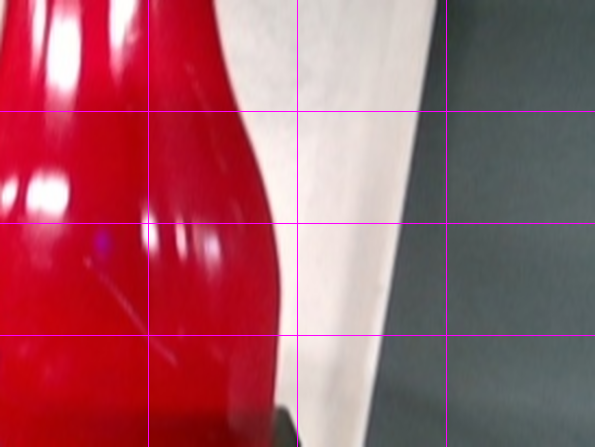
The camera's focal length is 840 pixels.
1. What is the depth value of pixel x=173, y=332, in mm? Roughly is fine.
106 millimetres
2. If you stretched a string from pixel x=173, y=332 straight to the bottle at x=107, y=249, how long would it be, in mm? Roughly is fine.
14 millimetres
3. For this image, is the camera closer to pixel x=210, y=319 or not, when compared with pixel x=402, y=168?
yes
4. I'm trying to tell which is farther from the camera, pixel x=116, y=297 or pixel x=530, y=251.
pixel x=530, y=251
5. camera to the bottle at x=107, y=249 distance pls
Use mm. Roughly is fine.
102 millimetres
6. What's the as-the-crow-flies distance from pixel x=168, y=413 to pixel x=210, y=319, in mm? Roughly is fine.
13 millimetres
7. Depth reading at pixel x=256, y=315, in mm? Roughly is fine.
115 millimetres
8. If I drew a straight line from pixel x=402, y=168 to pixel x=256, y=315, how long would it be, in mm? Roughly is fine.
140 millimetres
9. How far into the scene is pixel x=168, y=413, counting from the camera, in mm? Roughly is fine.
109 millimetres
